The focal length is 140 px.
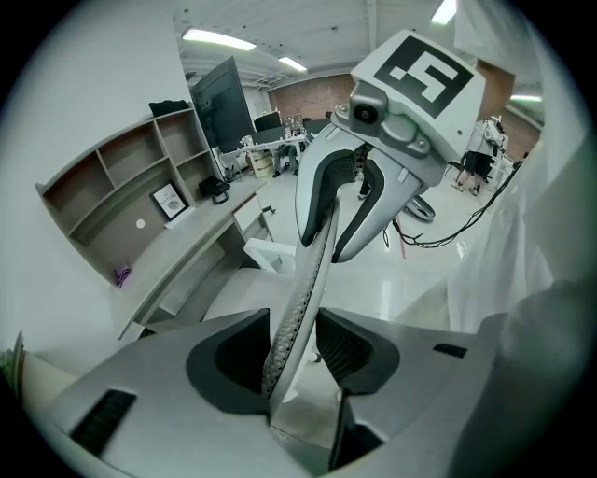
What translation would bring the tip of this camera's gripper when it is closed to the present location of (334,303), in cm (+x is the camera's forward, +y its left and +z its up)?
(76.0, -25.3, -36.9)

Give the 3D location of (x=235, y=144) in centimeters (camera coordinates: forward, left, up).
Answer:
(276.8, 139.6, 225.9)

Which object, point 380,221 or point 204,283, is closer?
point 380,221

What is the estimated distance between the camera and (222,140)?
3.603ft

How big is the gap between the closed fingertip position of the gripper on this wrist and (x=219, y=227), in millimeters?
608

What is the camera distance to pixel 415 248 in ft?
3.35

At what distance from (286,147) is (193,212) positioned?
8.963 ft

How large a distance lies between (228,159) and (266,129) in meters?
1.80

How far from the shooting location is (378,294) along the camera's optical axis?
0.85 meters

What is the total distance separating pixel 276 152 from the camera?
2.81 meters

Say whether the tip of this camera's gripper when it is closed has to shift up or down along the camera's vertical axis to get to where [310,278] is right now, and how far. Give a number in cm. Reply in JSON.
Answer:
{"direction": "up", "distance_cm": 2.6}

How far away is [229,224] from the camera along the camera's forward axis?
66.3 cm

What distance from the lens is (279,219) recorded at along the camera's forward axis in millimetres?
1718

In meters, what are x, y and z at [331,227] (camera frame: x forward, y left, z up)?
(0.126, -0.033, 0.012)

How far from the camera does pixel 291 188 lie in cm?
236.9

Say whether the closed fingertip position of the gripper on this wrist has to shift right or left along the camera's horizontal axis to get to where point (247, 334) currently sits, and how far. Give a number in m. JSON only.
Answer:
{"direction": "left", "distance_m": 0.039}

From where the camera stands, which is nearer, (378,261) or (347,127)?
(347,127)

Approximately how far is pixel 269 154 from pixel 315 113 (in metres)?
2.92

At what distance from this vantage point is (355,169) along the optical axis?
13.0 cm

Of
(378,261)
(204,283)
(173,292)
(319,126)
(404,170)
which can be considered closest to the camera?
(404,170)

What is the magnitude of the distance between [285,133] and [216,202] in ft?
7.68

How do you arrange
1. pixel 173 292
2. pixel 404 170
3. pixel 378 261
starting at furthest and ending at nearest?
1. pixel 378 261
2. pixel 173 292
3. pixel 404 170

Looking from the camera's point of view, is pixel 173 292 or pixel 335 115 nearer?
pixel 335 115

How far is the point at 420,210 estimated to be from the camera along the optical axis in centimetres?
123.8

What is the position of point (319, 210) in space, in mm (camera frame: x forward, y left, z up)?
(127, -22, 28)

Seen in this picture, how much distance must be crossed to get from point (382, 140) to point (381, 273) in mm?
1093

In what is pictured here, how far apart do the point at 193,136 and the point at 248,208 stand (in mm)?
619
